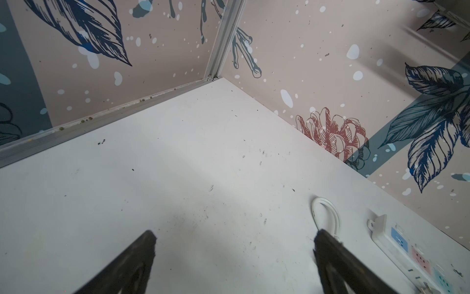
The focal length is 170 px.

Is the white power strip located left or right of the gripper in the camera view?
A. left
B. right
B
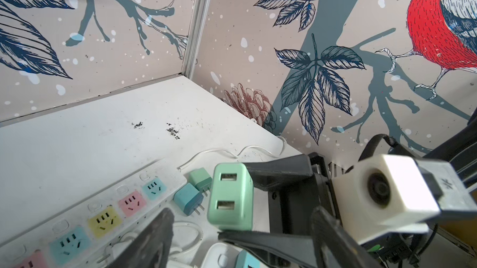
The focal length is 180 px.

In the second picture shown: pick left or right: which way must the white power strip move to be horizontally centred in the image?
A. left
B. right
B
